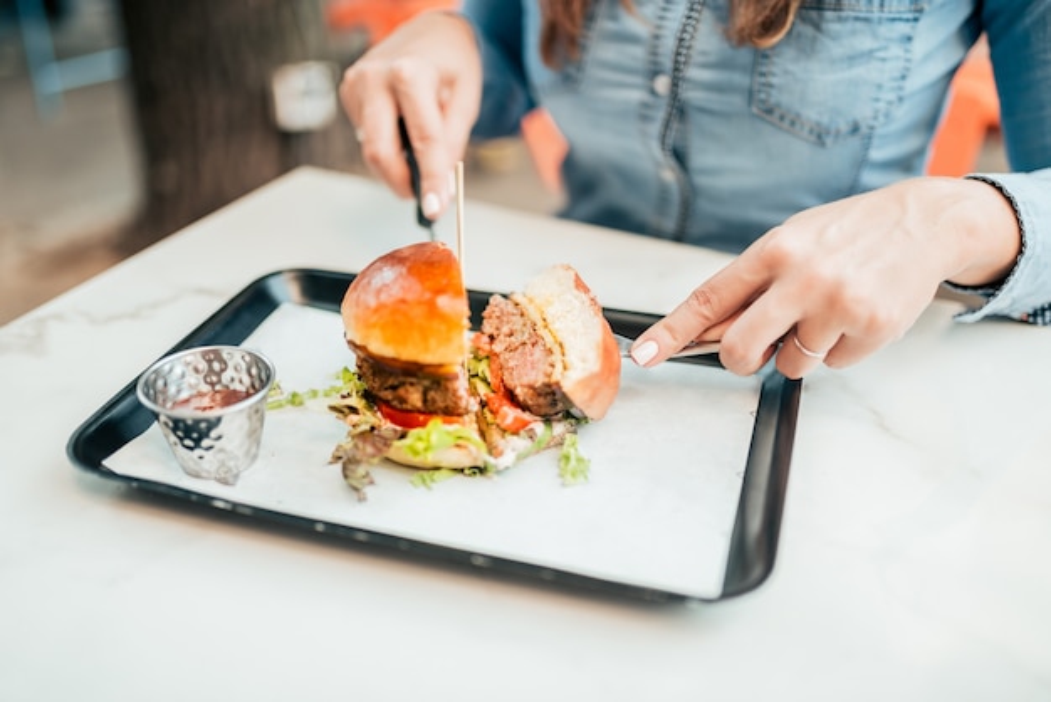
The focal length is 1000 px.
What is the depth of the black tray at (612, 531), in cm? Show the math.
Opposite edges: (110, 398), (779, 545)
Real span ≈ 35.1 cm
Span in pixels = √((779 − 110)² + (545 − 398)²) = 685 px
Distance from the camera = focal length × real span / span in pixels = 1000 × 35.1 / 685 = 51.2 cm
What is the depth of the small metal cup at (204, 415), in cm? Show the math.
Opposite edges: (225, 345), (225, 485)
Real span ≈ 7.0 cm
Span in pixels = 485 − 345 = 140 px
Distance from the camera = focal length × real span / span in pixels = 1000 × 7.0 / 140 = 50.0 cm
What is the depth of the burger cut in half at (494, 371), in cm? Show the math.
Opposite edges: (330, 404), (613, 402)
Real span ≈ 14.9 cm
Span in pixels = √((613 − 330)² + (404 − 402)²) = 283 px
Distance from the camera = focal length × real span / span in pixels = 1000 × 14.9 / 283 = 52.7 cm
